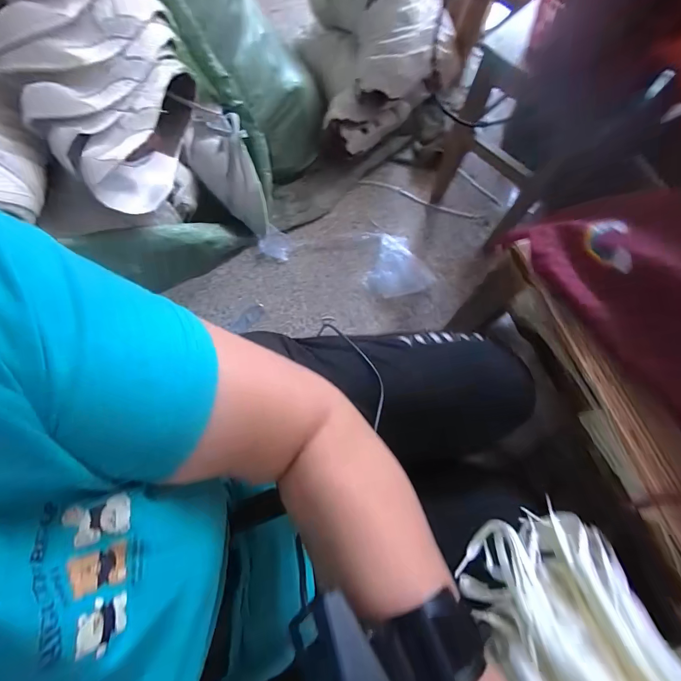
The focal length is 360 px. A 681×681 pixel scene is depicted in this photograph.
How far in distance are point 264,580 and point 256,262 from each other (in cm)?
74.7

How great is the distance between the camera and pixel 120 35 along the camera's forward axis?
354mm

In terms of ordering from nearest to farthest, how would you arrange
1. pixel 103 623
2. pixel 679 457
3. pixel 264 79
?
pixel 103 623 < pixel 679 457 < pixel 264 79

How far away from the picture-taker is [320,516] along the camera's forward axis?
0.205 metres

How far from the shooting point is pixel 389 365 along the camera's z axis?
1.302 ft

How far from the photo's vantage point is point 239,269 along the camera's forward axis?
2.985 feet

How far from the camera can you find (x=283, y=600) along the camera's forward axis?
0.951 ft

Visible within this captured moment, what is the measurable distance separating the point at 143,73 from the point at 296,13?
3.751ft

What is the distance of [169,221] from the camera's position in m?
0.458

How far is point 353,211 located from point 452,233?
0.891 ft

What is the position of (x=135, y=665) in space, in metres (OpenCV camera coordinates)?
(-0.091, 0.143, 0.164)

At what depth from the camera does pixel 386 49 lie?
76.1 centimetres

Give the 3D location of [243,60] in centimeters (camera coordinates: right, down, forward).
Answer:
(-21.3, -61.6, 75.8)

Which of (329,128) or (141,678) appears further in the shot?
(329,128)

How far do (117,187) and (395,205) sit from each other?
0.729 meters

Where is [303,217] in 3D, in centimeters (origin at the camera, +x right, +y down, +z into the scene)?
(-9.9, -33.2, 94.8)

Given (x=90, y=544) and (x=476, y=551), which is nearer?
(x=90, y=544)

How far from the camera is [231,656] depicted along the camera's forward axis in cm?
26.7

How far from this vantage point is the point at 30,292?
0.425ft

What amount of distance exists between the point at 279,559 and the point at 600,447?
32.1 centimetres

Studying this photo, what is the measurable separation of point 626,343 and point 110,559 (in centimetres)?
42.2

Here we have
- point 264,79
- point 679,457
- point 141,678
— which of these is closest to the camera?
point 141,678

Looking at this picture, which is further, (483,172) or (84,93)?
(483,172)
